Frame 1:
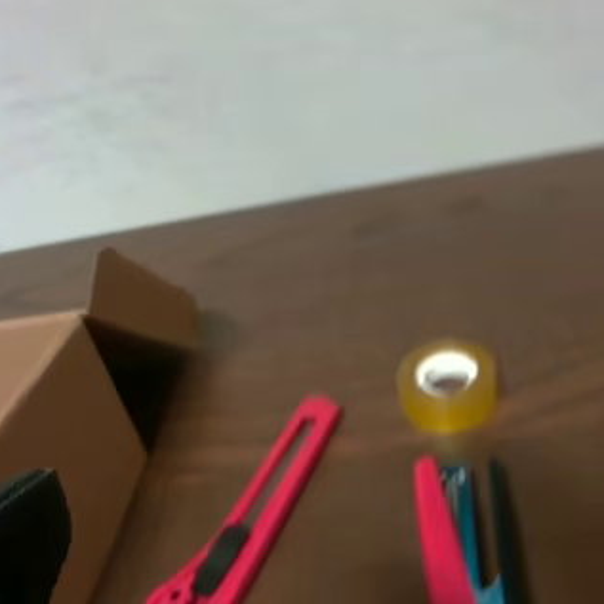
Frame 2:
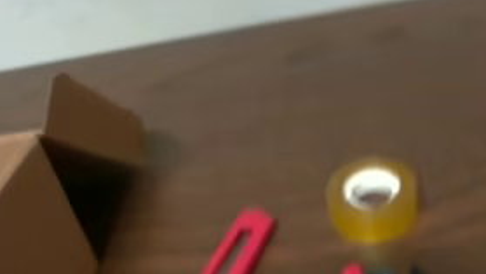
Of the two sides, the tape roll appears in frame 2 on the right.
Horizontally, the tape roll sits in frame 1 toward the right.
